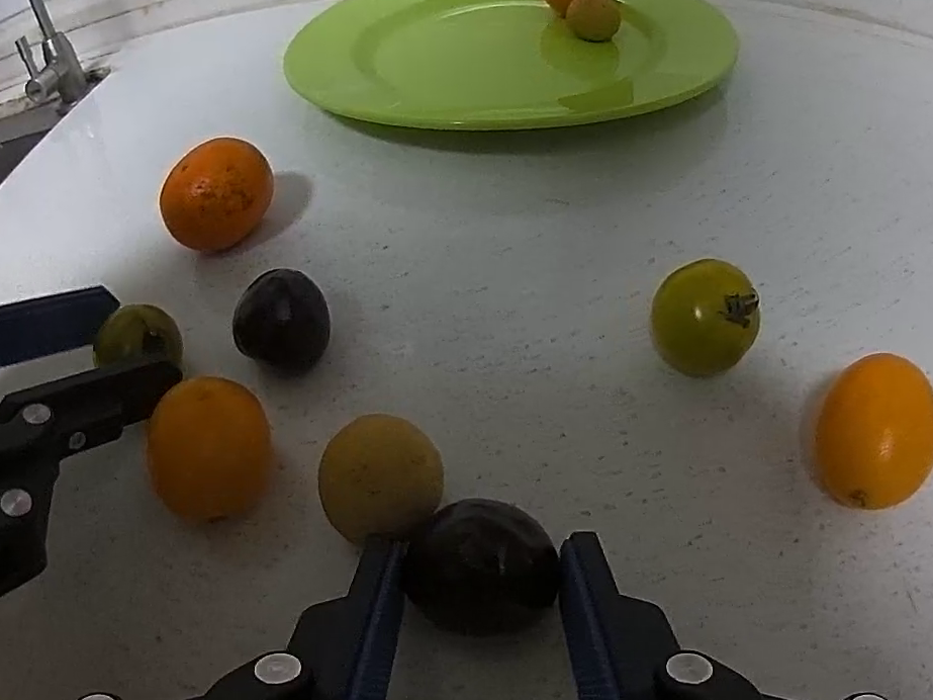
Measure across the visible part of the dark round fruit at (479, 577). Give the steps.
Physical size ≈ 2.6 cm
Endpoints: (466, 633), (499, 501)
Size in the image = √((499 − 466)² + (633 − 501)²) = 136 px
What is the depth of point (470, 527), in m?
0.111
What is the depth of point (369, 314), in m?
0.178
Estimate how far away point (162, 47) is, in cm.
36.4
